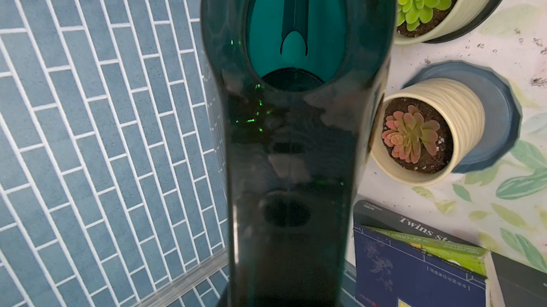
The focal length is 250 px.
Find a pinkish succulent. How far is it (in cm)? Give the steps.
Location: (410, 130)
Edges: (402, 112), (420, 154)
Apparent size = √((420 - 402)² + (154 - 112)²) = 46 px
Actual size ≈ 5.1 cm
Depth = focal length × actual size / apparent size = 250 × 5.1 / 46 = 27.7 cm
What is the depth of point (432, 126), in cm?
27.6
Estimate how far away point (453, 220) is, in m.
0.364
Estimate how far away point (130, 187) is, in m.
0.546
